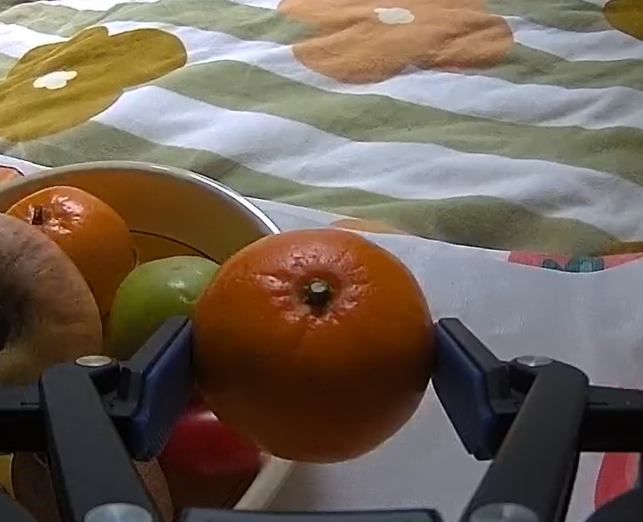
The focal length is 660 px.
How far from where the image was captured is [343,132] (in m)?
0.627

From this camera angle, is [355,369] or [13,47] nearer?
[355,369]

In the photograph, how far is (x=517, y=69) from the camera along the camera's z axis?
2.213 ft

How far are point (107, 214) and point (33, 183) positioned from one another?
0.058 meters

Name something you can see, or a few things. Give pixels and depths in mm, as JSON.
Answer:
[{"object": "bowl", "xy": [243, 207], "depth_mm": 260}, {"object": "flowered striped quilt", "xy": [300, 48], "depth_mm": 711}]

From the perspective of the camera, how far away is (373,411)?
0.410 ft

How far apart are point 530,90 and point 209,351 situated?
1.982 ft

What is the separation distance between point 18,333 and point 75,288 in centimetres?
2.2

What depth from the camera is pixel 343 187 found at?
1.900 ft

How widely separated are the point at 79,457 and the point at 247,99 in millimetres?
619

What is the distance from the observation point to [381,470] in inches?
8.80

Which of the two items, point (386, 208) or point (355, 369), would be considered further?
point (386, 208)

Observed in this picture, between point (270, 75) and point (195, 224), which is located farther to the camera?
point (270, 75)

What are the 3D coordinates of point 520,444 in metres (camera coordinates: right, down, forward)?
(0.024, 0.023, 0.077)

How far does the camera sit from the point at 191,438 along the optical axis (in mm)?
198

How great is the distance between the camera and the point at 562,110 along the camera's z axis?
2.036 feet

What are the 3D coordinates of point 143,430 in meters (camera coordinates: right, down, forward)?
(-0.027, 0.026, 0.095)

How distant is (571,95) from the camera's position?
0.634 meters
